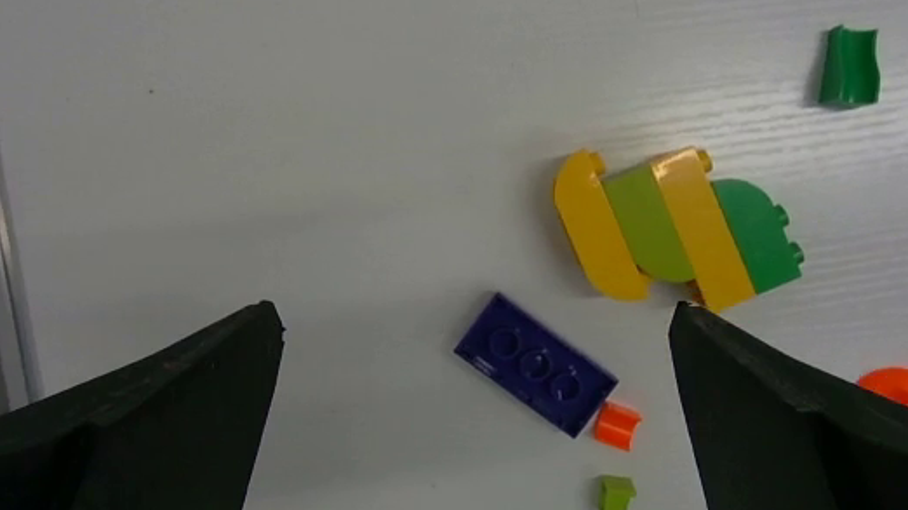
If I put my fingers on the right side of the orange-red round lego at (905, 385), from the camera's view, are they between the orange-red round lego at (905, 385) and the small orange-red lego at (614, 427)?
no
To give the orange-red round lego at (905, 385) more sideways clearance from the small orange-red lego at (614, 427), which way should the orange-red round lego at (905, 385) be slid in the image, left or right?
right
